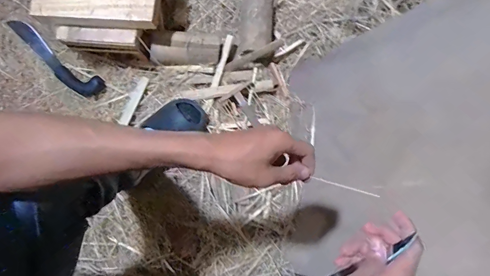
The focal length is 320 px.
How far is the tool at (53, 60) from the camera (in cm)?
86.6
